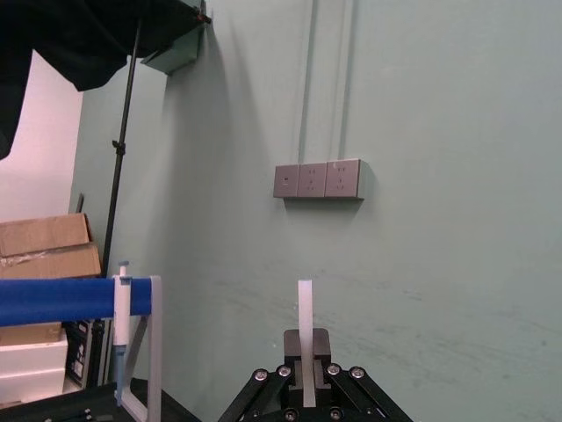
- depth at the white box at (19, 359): 1409 millimeters.
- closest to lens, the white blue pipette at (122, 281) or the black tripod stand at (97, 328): The white blue pipette.
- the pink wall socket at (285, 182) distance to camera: 904 millimeters.
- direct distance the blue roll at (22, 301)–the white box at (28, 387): 1258 millimeters.
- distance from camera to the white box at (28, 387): 1420 millimeters.
